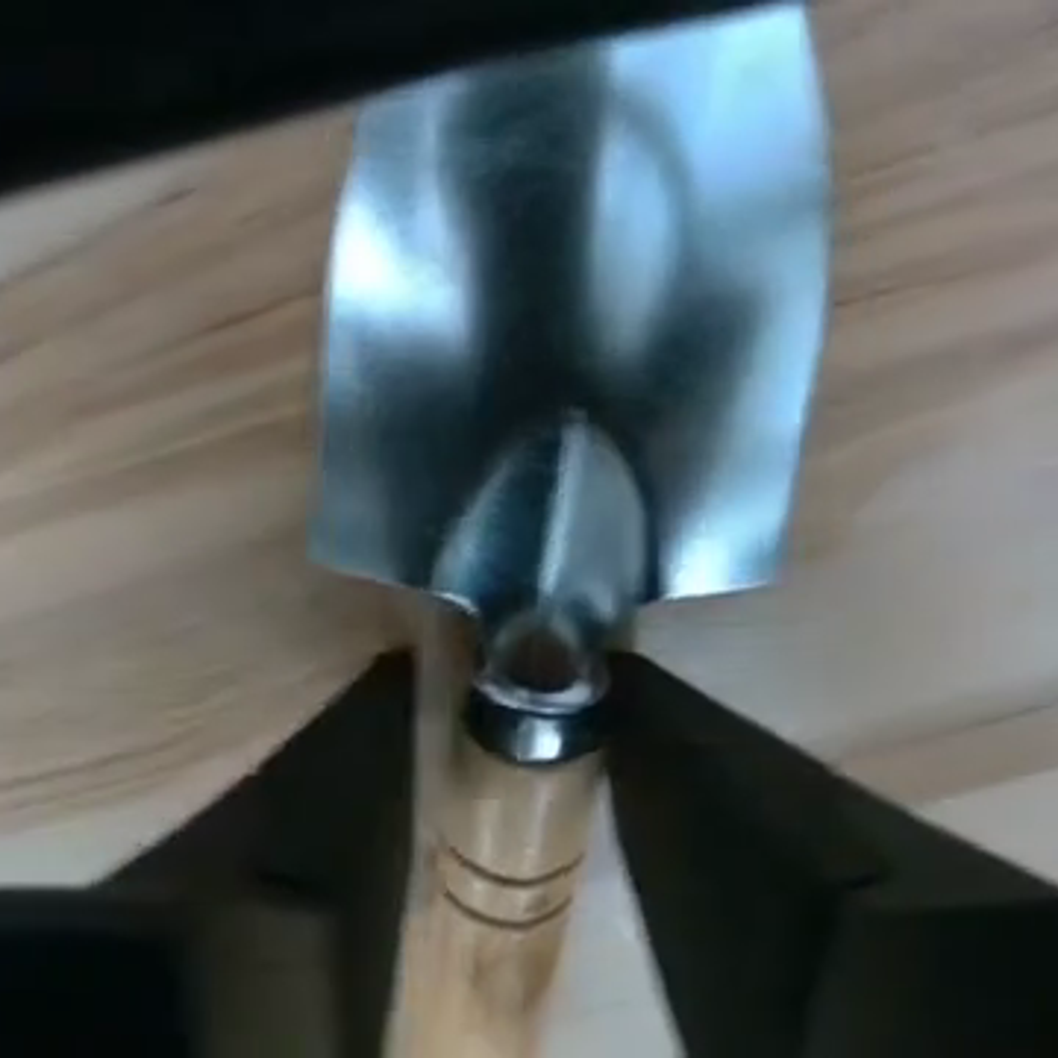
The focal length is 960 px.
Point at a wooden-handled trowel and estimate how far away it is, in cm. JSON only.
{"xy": [577, 304], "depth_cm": 8.9}
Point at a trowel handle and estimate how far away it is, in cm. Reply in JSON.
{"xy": [518, 806], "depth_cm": 9.7}
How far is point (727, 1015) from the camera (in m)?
0.073
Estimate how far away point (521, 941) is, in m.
0.107
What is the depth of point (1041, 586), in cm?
12.0
